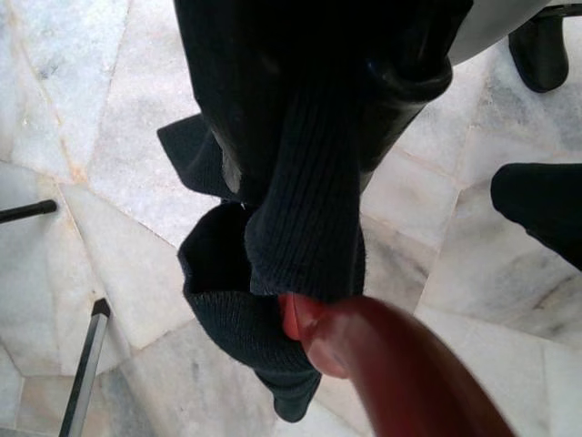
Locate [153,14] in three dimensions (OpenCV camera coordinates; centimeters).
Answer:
(-22.8, -35.1, 59.8)

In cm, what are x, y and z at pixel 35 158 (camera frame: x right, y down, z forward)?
(-45.7, -12.0, 64.7)

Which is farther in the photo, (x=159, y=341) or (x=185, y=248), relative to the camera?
(x=159, y=341)

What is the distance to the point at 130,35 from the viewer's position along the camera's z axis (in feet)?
1.99

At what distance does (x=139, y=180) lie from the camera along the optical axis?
635mm

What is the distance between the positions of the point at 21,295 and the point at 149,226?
0.972 ft

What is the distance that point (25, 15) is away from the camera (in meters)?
0.62

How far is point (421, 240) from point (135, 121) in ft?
1.74

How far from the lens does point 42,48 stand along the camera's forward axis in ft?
2.04

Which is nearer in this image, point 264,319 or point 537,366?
point 264,319

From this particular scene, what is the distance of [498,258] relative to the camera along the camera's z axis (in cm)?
60.9

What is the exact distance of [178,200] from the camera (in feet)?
2.08

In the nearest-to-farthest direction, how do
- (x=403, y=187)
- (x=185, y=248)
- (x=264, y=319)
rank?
1. (x=264, y=319)
2. (x=185, y=248)
3. (x=403, y=187)

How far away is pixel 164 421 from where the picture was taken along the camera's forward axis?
0.70m

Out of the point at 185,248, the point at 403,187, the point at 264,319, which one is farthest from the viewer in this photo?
the point at 403,187

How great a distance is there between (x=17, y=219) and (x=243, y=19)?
78.3 cm

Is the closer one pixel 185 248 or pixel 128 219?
pixel 185 248

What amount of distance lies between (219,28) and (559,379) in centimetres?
81.0

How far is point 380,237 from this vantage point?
614mm

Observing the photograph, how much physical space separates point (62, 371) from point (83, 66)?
0.57 meters

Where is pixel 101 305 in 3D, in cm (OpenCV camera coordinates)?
(-34.7, 14.6, 66.4)

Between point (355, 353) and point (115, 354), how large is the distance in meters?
0.75

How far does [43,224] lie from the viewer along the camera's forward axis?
663 millimetres
